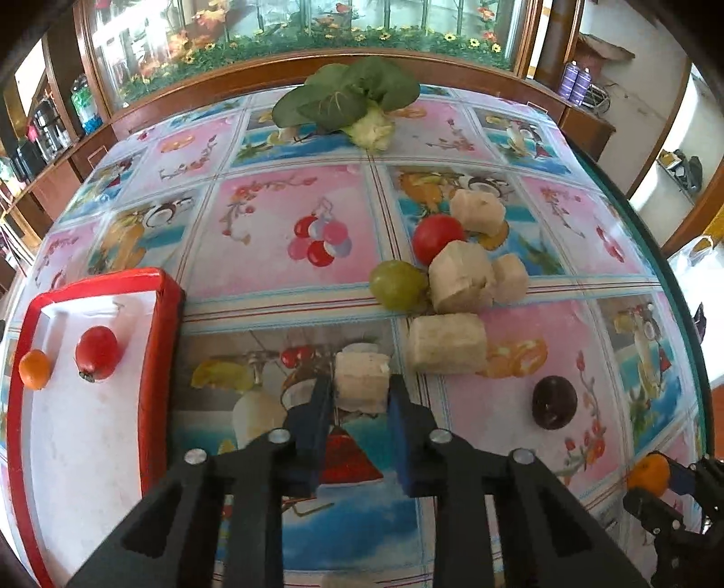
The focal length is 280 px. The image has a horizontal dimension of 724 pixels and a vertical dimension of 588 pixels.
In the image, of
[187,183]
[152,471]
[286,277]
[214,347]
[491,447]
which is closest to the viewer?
[152,471]

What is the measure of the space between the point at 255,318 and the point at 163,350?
5.4 cm

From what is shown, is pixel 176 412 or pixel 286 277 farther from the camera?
pixel 286 277

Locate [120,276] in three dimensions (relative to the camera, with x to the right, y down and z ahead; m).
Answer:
(-0.145, -0.021, 0.122)

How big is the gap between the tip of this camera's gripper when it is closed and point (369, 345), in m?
0.02

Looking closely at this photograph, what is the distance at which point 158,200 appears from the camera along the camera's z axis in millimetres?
200

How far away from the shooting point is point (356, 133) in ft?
0.69

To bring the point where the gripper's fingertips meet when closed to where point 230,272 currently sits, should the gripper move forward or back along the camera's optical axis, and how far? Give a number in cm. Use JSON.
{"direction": "forward", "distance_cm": 2.8}

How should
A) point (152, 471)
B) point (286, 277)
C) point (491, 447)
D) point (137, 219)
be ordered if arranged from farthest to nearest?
point (137, 219) → point (286, 277) → point (491, 447) → point (152, 471)

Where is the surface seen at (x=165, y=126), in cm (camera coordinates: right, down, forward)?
(-29.3, -28.1, 27.5)

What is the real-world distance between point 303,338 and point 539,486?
12.1 cm

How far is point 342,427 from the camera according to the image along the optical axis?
0.12 m

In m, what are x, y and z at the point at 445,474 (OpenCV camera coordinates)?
(0.023, 0.044, 0.063)

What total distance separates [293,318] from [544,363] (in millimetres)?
145

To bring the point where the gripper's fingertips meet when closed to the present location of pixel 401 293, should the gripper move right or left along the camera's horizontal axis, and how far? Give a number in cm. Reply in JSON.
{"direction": "right", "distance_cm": 2.1}

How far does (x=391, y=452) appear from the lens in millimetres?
114

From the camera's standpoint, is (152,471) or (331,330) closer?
(152,471)

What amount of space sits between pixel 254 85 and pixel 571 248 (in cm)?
110.8

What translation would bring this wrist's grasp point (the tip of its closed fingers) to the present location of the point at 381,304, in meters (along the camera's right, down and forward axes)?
(0.013, -0.039, 0.018)

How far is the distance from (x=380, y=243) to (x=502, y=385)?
110 mm

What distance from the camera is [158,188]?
21.0 centimetres

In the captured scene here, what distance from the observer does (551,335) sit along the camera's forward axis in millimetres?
142

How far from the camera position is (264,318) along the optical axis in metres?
0.14

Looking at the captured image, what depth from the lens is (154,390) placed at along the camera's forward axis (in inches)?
3.83

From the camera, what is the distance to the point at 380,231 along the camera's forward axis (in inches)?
6.90

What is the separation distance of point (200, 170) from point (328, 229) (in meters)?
0.17

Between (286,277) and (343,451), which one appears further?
(286,277)
